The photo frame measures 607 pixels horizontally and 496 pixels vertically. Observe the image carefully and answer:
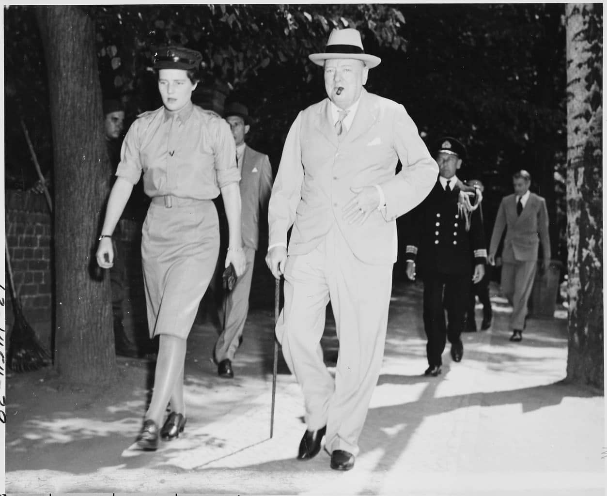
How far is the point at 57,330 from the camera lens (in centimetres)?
645

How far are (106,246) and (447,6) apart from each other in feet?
16.2

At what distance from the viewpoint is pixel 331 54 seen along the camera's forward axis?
4609 mm

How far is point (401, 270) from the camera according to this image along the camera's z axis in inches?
697

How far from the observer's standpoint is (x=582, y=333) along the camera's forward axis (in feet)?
22.2

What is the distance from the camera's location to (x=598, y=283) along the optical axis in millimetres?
6598

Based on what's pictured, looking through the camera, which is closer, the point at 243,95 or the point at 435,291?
the point at 435,291

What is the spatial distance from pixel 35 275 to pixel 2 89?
3363 millimetres

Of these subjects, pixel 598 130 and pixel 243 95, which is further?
pixel 243 95

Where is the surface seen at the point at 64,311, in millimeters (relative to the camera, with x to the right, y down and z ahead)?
(-1904, 507, 6391)

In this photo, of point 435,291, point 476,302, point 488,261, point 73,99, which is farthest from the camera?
point 476,302

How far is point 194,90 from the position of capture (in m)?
8.62

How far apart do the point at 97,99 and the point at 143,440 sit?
291 centimetres

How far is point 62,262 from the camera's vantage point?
634 centimetres

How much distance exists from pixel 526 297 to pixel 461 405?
3935 millimetres

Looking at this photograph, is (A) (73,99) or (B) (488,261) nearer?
(A) (73,99)

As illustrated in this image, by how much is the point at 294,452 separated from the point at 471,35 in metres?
9.71

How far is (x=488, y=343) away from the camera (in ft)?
32.0

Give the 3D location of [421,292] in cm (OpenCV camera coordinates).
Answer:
(240, 90, 1639)

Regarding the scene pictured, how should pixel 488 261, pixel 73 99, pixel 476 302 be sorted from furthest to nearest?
1. pixel 476 302
2. pixel 488 261
3. pixel 73 99

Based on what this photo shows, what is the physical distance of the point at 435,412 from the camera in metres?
6.04

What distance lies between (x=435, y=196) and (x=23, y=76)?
14.0 ft

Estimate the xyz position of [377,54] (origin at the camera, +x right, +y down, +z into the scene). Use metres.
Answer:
(1.09, -2.87, 11.94)
